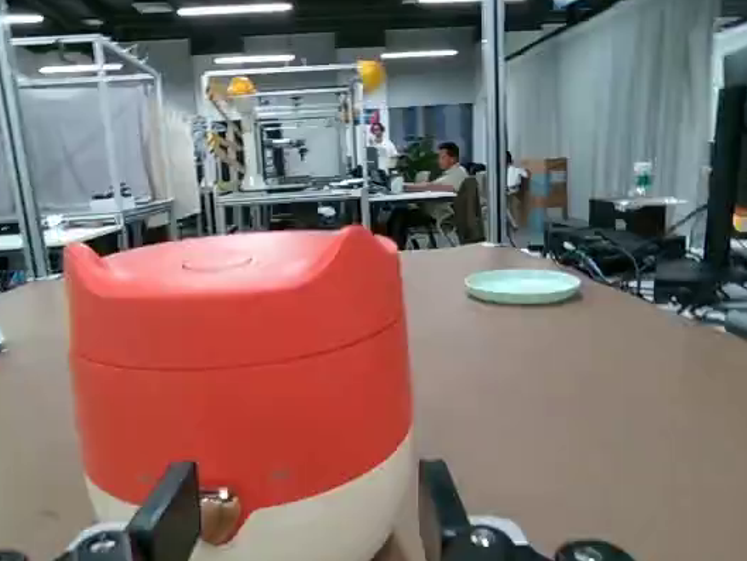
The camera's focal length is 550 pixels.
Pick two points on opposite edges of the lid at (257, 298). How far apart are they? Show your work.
Physical size ≈ 14.7 cm
Edges: (70, 311), (402, 289)
Size in the image = √((402 - 70)² + (311 - 289)²) = 333 px
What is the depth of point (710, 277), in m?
0.851
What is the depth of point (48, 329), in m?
0.843
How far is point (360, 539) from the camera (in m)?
0.250
